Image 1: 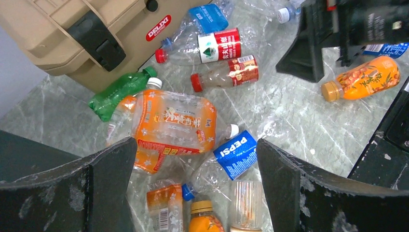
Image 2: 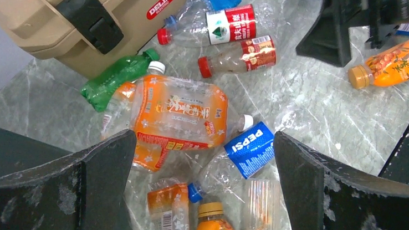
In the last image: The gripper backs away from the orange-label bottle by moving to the left.
